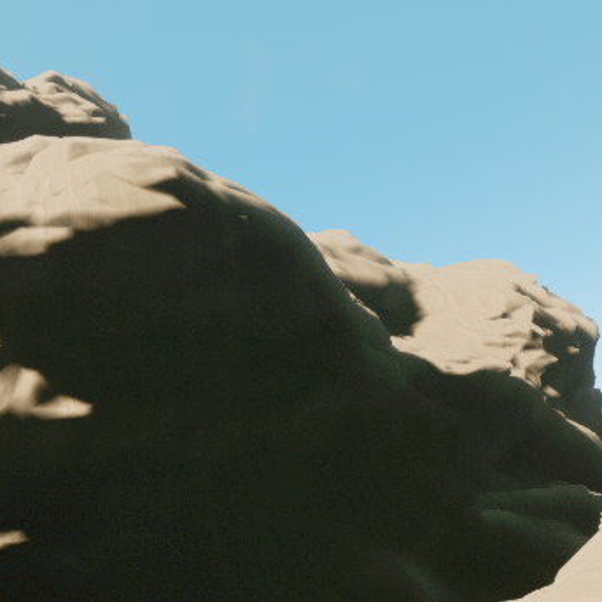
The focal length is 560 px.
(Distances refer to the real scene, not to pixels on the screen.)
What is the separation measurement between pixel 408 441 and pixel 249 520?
56.8 ft

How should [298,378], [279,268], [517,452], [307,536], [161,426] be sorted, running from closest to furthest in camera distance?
[161,426] < [307,536] < [298,378] < [279,268] < [517,452]

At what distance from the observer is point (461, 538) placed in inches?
1469

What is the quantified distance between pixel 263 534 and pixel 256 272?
16700 millimetres

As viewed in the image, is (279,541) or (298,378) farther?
(298,378)

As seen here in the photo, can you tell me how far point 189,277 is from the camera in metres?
33.2

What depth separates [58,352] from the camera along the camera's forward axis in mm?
26006

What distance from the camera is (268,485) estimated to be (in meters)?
30.8

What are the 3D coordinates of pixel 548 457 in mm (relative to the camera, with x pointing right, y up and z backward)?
(22295, -14551, -53533)

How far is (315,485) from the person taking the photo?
1332 inches

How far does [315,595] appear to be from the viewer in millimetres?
26698

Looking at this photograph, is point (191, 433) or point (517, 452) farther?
point (517, 452)

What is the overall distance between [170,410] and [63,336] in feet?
21.5

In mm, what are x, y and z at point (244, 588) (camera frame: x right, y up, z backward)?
(-2671, -13676, -25141)

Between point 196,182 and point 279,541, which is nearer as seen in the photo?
point 279,541

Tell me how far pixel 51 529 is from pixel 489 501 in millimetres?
29038

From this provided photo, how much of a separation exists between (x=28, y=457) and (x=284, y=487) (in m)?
14.5

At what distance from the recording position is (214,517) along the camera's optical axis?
27199 mm

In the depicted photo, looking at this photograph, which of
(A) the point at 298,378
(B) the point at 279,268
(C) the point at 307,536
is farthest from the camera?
(B) the point at 279,268

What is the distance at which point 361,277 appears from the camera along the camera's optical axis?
7357 cm

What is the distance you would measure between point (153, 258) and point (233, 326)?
741 cm

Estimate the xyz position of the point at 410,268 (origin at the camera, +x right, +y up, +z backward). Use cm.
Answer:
(1497, 417, -8318)

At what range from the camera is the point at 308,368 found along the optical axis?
36.3m
